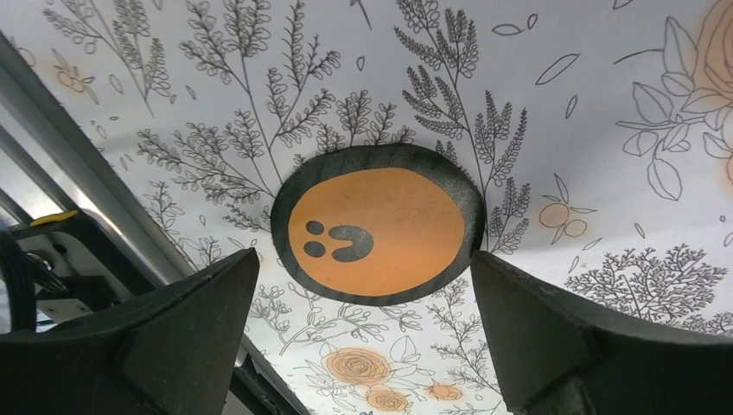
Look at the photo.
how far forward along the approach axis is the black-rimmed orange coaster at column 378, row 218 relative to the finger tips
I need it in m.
approx. 0.012 m
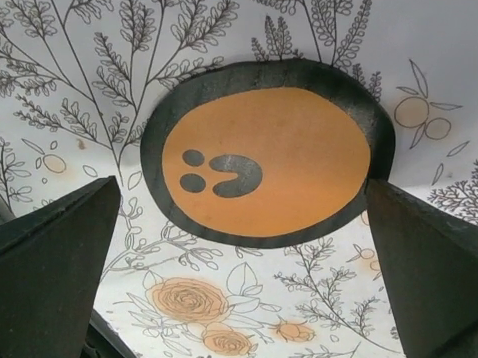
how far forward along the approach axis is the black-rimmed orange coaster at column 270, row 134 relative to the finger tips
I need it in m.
approx. 0.010 m
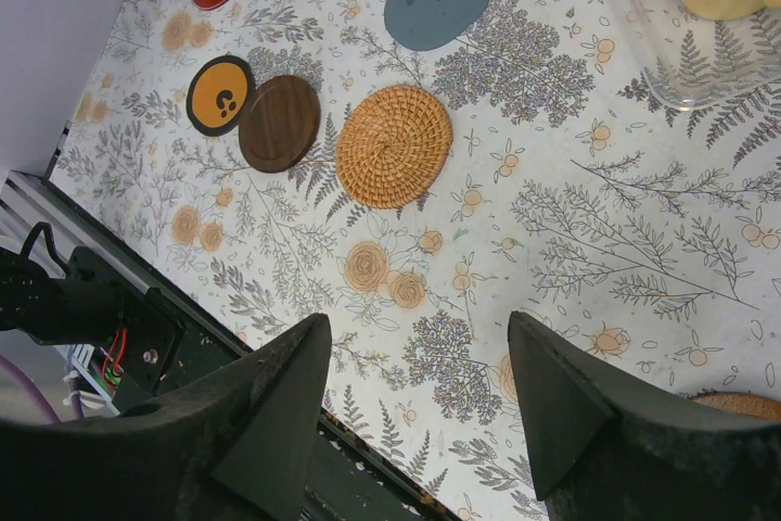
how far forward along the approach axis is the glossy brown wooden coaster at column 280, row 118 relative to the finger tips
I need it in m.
approx. 0.285 m
